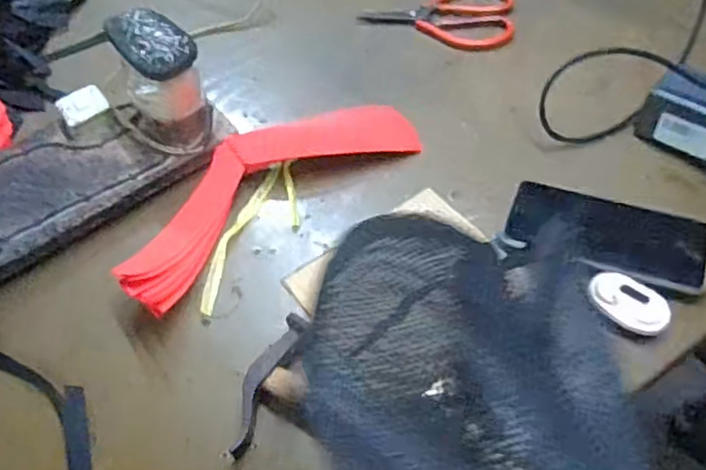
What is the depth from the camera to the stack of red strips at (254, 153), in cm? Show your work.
Opposite edges: (115, 280), (389, 106)
Real size parallel to the image plane: about 31.3 cm
Apparent size = sqrt((389 - 115)^2 + (280 - 106)^2) = 325 px
Focal length: about 620 px
Distance = focal length * real size / apparent size = 620 * 31.3 / 325 = 59.7 cm
